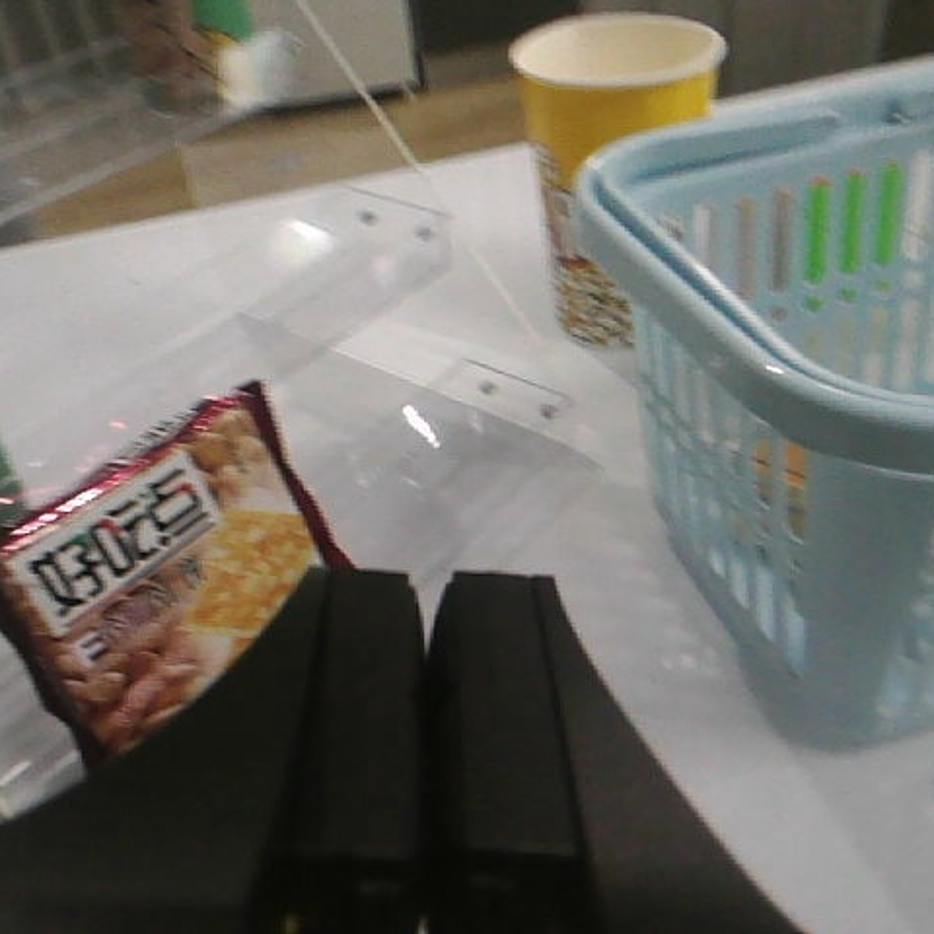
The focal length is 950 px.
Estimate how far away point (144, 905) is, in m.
0.062
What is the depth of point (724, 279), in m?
0.463
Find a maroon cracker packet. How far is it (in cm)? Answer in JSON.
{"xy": [129, 592], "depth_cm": 37.2}
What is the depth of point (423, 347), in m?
0.668
